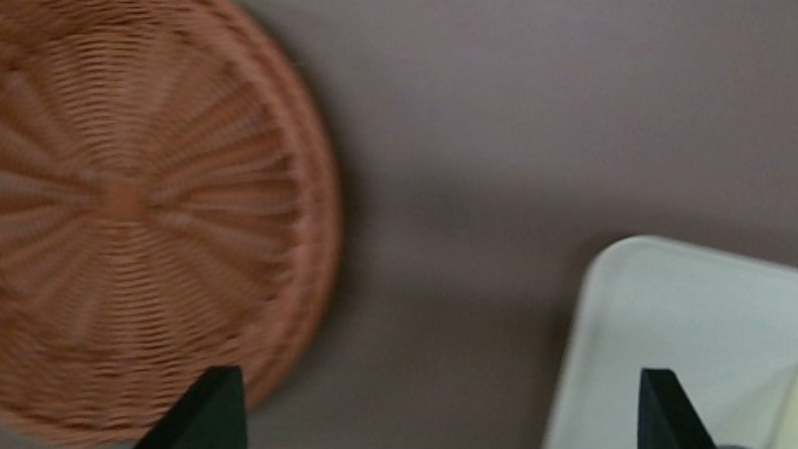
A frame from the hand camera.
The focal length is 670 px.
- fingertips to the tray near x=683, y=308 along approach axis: 243 millimetres.
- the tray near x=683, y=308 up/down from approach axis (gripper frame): 81 millimetres down.
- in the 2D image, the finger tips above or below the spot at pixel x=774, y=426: Above.
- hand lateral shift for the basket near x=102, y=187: 236 millimetres to the left.
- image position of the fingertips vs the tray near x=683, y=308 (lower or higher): Lower.
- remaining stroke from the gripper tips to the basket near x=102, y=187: 262 millimetres.
